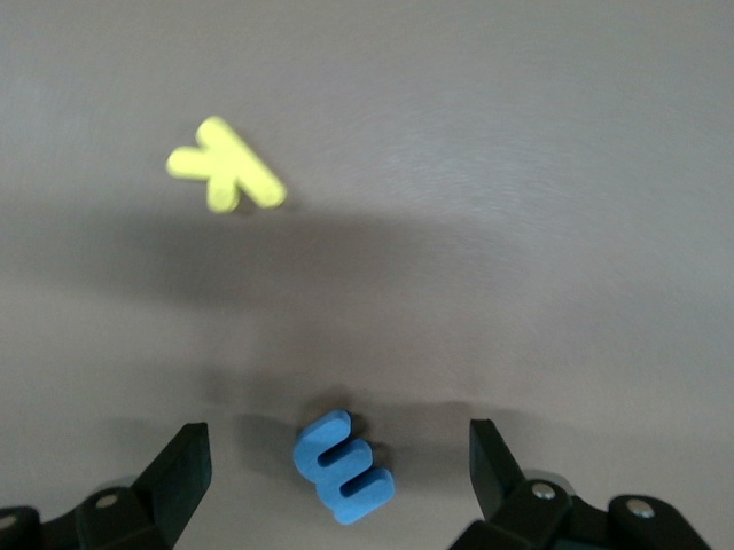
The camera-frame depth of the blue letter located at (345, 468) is fifteen centimetres.
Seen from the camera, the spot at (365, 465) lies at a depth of fifteen centimetres.
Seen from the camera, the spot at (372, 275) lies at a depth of fifteen centimetres.
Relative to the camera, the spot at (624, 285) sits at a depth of fifteen centimetres.
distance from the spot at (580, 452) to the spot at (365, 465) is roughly eight centimetres
